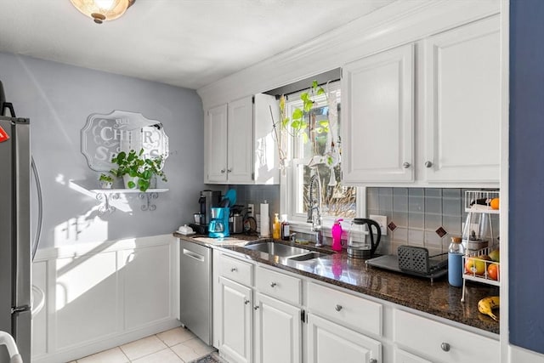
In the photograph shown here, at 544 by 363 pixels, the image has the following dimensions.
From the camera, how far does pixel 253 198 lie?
327 centimetres

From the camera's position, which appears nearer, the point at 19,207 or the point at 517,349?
the point at 517,349

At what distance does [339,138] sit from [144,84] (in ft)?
6.01

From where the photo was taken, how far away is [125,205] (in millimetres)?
2910

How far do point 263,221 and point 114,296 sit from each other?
1402mm

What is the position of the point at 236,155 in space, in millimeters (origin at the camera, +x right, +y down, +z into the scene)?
(-312, -233, 2965)

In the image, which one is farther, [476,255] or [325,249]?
[325,249]

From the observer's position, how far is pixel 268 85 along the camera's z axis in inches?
104

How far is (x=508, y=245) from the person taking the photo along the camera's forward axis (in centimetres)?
88

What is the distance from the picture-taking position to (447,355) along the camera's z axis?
1299 mm

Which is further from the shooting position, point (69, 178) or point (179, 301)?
point (179, 301)

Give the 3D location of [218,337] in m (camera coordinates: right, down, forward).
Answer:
(-0.42, 1.22, 2.61)

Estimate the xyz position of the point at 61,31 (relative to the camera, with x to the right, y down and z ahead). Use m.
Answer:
(-1.29, -0.93, 2.06)

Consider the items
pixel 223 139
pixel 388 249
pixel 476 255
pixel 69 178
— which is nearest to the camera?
pixel 476 255

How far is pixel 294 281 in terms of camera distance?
195 centimetres

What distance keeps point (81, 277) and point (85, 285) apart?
7 cm

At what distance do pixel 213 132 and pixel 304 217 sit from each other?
1224 millimetres

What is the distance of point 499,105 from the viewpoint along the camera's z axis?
143cm

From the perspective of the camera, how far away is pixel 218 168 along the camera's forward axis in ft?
10.5

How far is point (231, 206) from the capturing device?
334 cm

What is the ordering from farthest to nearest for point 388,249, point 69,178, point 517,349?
point 69,178, point 388,249, point 517,349

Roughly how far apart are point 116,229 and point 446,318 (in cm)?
255

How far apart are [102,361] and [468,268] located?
266 centimetres
